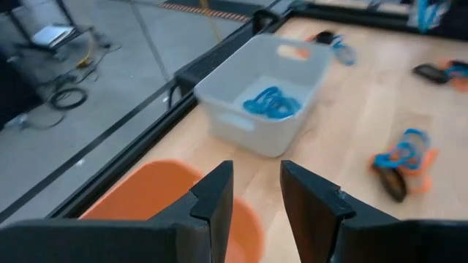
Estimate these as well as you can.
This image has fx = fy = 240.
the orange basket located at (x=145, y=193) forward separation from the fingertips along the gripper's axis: 116 millimetres.
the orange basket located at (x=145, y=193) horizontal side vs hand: Left.
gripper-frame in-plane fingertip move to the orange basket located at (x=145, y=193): 106 millimetres left; 89 millimetres down.
